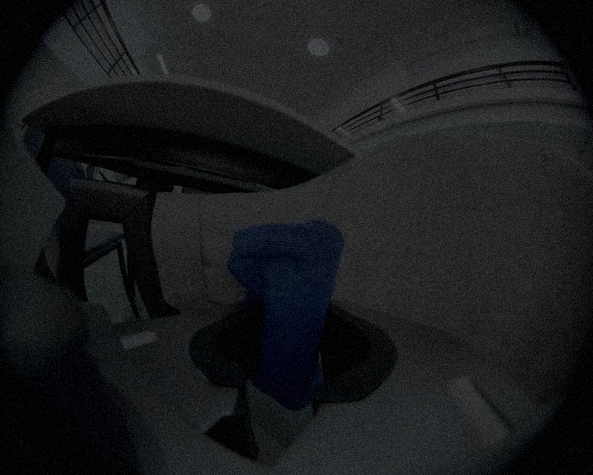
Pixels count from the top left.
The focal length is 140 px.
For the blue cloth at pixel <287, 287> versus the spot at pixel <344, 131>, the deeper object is the spot at pixel <344, 131>.
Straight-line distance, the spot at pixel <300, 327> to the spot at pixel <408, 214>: 123 mm.
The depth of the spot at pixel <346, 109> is 3930 mm.
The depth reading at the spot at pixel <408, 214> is 103 mm.
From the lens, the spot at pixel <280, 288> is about 72 mm away.
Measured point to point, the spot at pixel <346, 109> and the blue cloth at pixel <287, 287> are 6241 mm apart.
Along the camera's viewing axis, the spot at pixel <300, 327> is 69 mm out.
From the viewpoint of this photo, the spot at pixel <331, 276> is 73 mm away.
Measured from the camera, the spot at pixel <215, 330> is 63 mm away.
